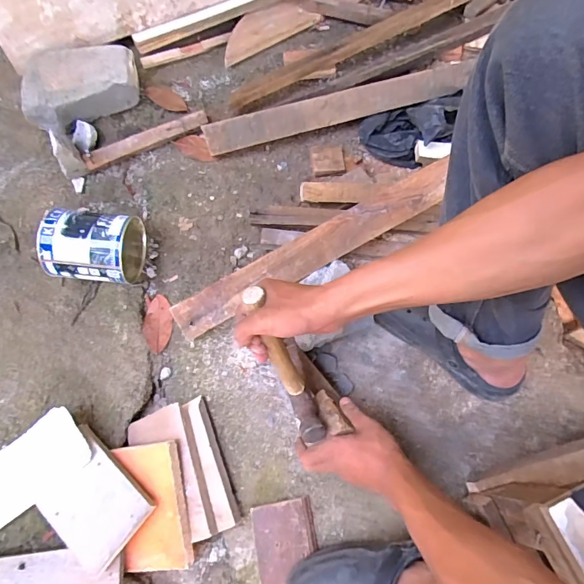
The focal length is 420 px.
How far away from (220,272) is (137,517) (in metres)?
0.385

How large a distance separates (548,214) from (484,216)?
0.042 meters

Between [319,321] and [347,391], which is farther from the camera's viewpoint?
[347,391]

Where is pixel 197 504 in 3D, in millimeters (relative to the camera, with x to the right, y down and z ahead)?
(-132, 298, 584)

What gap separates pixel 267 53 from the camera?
854 millimetres

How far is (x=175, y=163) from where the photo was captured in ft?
2.579

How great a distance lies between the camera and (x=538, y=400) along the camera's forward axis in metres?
0.671

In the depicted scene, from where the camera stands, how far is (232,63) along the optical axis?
84.3 centimetres

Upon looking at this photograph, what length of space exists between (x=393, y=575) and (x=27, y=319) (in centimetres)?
65.8

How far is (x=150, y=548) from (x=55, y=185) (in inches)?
24.73

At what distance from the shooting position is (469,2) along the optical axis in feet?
2.942

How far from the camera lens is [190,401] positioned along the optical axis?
2.123ft

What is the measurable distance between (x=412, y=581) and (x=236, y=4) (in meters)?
1.036

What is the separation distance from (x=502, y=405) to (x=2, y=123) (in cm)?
103.3

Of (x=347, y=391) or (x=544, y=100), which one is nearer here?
(x=544, y=100)

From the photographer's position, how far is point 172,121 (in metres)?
0.787

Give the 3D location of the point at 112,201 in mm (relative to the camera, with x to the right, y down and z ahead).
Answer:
(-330, -165, 766)

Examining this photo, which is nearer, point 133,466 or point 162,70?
point 133,466

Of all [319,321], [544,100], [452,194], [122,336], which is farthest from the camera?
[122,336]

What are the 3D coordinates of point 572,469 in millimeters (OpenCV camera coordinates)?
(355, 224, 528)

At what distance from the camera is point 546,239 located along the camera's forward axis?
300mm

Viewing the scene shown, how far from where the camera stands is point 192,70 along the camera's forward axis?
852mm

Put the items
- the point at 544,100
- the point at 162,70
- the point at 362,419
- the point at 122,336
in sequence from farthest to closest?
the point at 162,70
the point at 122,336
the point at 362,419
the point at 544,100
